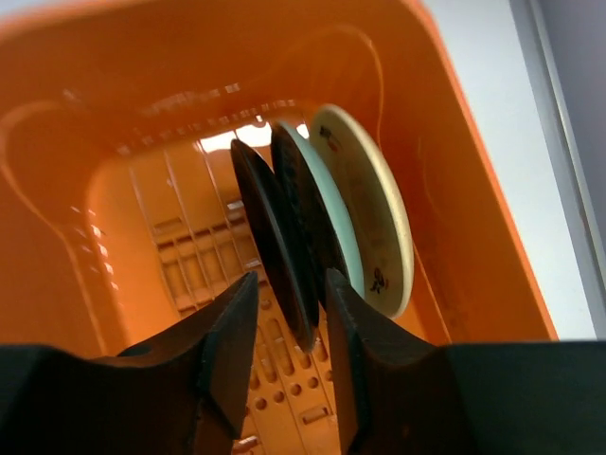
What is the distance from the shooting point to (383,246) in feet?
0.694

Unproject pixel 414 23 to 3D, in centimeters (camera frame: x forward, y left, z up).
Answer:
(20.7, -6.1, 11.5)

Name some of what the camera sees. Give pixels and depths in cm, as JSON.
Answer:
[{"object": "rack", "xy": [86, 246], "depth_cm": 28.7}, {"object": "black plate", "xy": [266, 218], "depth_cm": 19.1}]

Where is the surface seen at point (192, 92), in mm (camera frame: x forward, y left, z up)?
(272, 82, 101)

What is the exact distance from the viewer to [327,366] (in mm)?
320

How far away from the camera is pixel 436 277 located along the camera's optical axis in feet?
0.934

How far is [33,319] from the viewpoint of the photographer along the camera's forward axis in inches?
8.06

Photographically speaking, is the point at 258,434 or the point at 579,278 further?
the point at 579,278

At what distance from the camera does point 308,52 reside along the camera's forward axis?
261 mm

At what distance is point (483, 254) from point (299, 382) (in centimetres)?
18.5

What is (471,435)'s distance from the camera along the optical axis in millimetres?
29

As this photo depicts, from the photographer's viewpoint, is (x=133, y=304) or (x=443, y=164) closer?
(x=443, y=164)

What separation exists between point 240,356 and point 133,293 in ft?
0.764

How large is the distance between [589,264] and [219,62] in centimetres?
41.8

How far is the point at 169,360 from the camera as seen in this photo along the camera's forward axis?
0.062 meters

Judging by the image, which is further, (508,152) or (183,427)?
(508,152)

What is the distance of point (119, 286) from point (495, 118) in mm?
395

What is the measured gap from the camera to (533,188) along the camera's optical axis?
385 mm
